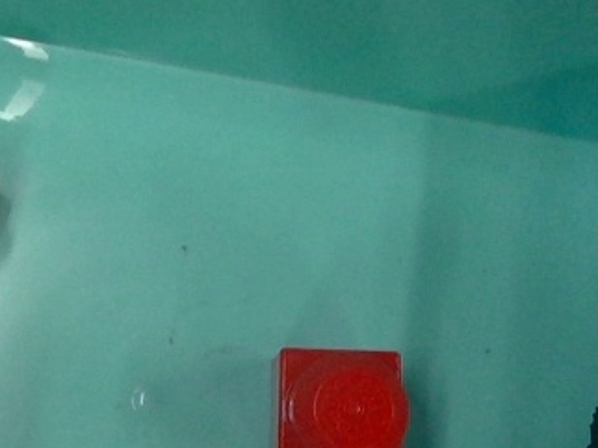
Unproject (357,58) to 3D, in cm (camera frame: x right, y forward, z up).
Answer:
(1.7, 22.2, 4.8)

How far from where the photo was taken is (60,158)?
232 mm

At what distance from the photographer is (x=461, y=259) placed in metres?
0.23

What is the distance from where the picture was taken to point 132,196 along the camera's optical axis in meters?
0.23

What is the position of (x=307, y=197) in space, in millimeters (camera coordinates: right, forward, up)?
(2, 236, 8)

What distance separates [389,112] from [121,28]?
3.50 inches

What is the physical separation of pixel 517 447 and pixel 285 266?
85 mm

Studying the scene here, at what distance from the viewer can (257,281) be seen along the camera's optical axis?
0.23 metres

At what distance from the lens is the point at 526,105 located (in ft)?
0.77

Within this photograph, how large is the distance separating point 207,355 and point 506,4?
0.13m

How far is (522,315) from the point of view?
0.763 ft

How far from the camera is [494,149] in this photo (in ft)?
0.80

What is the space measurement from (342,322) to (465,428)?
0.05m

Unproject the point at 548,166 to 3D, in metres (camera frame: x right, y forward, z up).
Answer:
(0.078, 0.245, 0.018)

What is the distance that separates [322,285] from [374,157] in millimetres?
45

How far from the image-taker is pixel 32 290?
0.22 meters

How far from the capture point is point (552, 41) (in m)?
0.20

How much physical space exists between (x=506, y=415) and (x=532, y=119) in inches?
3.57
